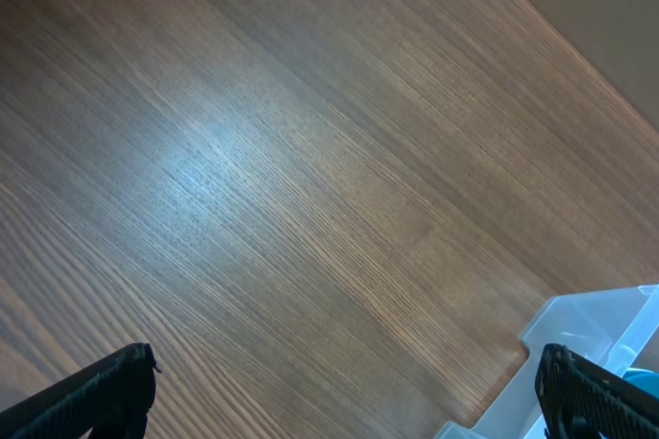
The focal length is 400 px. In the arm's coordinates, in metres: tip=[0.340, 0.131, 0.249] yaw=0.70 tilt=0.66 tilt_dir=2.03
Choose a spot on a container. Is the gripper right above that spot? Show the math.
Container: at (622, 332)
Going straight down, the gripper lands at: (292, 313)
Offset right in the picture: about 0.214 m
Offset up in the picture: about -0.008 m
Picture right, in the arm's axes = (cos(yaw), sin(yaw)) = (cos(0.70), sin(0.70)) = (0.765, 0.644)
Picture up, in the arm's axes = (-sin(yaw), cos(yaw)) = (-0.644, 0.765)
Move = offset right * picture right + offset up * picture up = 0.214 * (0.765, 0.644) + (-0.008) * (-0.644, 0.765) = (0.169, 0.132) m
Target = tip + move = (0.340, 0.131) + (0.169, 0.132) = (0.509, 0.263) m
Distance to move = sqrt(0.169^2 + 0.132^2) = 0.214 m
Lined up (within 0.02 m)? 0.214 >= 0.02, so no
